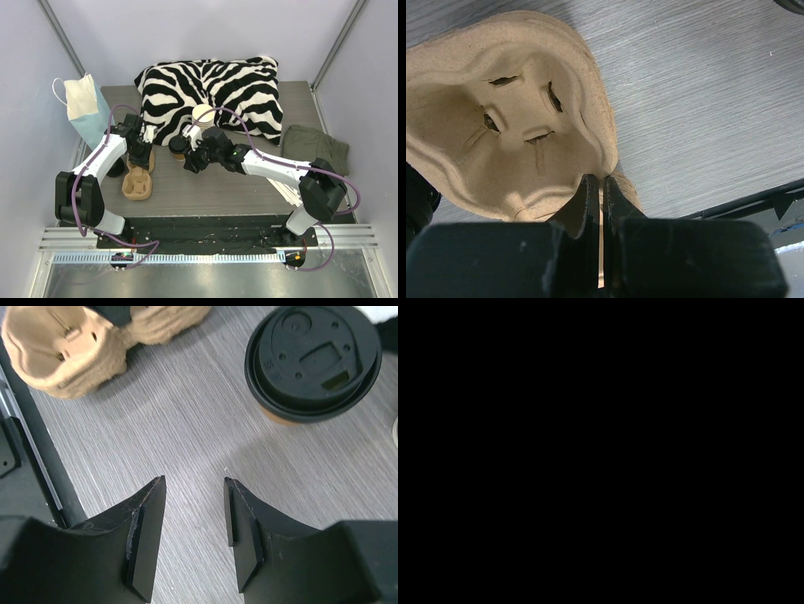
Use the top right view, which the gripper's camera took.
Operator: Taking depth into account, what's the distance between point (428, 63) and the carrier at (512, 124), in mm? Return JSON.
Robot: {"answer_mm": 69}
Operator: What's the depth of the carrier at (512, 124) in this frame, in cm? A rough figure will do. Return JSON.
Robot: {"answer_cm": 16}
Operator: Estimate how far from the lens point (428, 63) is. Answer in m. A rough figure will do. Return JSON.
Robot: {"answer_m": 0.09}
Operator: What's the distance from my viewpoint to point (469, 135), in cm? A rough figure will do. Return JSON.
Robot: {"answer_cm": 14}
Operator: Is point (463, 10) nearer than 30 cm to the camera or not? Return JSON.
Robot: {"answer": true}
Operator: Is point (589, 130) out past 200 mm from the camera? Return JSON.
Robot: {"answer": false}
